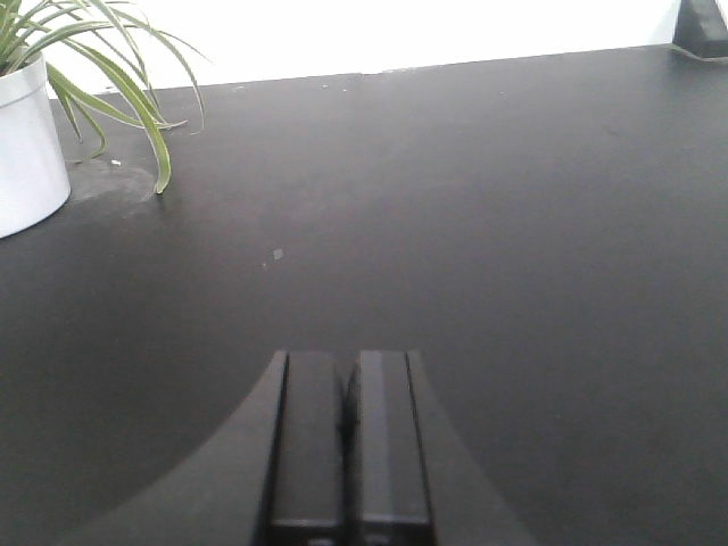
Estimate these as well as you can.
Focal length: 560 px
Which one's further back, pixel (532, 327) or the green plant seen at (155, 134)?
The green plant seen at (155, 134) is the farther one.
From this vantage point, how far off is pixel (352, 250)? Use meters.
0.424 meters.
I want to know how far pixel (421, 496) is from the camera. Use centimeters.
I'd estimate 7.7 centimeters.
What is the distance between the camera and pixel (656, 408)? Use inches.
Looks like 10.8 inches.
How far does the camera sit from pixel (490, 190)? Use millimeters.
I'd say 483 millimeters.
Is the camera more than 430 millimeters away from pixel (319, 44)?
Yes.
